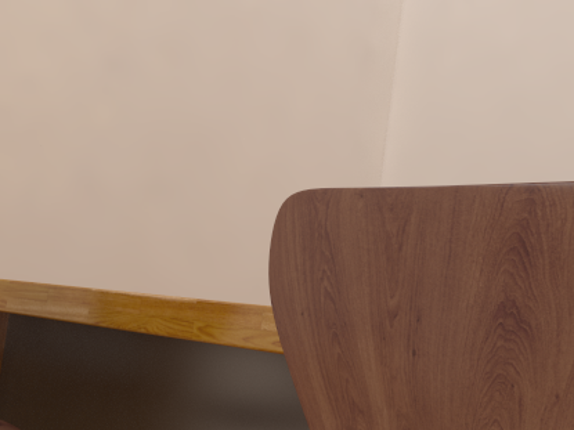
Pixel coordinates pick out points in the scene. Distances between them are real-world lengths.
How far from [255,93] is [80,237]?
91 cm

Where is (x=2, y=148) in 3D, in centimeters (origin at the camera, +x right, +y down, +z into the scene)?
(-92, -22, 391)

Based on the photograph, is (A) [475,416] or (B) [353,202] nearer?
(A) [475,416]

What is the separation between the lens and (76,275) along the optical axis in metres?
4.08

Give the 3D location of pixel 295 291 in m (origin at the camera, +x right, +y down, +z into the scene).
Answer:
(0.01, 0.06, 0.97)

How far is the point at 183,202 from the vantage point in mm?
4359

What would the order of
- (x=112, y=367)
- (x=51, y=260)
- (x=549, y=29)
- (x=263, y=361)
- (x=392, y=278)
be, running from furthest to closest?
(x=549, y=29) → (x=51, y=260) → (x=112, y=367) → (x=263, y=361) → (x=392, y=278)

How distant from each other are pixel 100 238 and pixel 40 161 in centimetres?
35

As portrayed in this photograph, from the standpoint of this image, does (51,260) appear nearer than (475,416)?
No

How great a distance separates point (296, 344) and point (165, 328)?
0.54 meters

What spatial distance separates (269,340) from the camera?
133cm

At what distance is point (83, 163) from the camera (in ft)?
13.4

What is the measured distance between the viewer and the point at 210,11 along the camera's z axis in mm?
4439

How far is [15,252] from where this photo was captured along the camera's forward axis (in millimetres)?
3939

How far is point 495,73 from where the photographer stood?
15.1 ft

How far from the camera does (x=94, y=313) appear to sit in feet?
5.29

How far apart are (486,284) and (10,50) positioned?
3.33 metres

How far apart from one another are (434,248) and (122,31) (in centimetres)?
349

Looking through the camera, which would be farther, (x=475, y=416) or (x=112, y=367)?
(x=112, y=367)

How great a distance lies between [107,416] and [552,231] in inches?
88.1

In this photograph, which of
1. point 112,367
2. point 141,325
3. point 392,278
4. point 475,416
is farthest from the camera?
point 112,367

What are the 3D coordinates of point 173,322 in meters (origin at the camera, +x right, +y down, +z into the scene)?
(-0.14, 0.13, 1.47)

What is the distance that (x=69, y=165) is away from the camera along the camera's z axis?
4065mm
